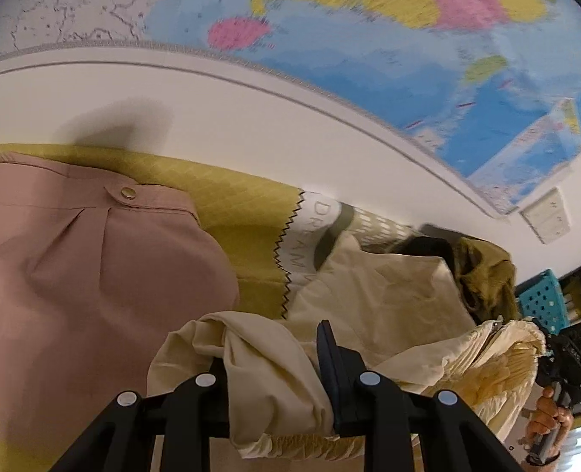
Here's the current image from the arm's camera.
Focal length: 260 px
Query: How far apart, point to point, are the spot at pixel (x=168, y=251) and the spot at pixel (x=356, y=412)?
Options: 24.8 cm | 12.6 cm | 9.0 cm | 17.7 cm
Result: 17.7 cm
Query: Quick one: the spot at pixel (x=168, y=251) or the spot at pixel (x=356, y=412), which is farther out from the camera?
Options: the spot at pixel (x=168, y=251) | the spot at pixel (x=356, y=412)
Result: the spot at pixel (x=168, y=251)
Query: How far away does the spot at pixel (x=147, y=127) sit from the point where this was shot?
Options: 36.0 cm | 19.7 cm
Result: 19.7 cm
Query: How far is the spot at pixel (x=178, y=274) to the spot at pixel (x=147, y=127)?
Options: 13.6 cm | 27.0 cm
Result: 13.6 cm
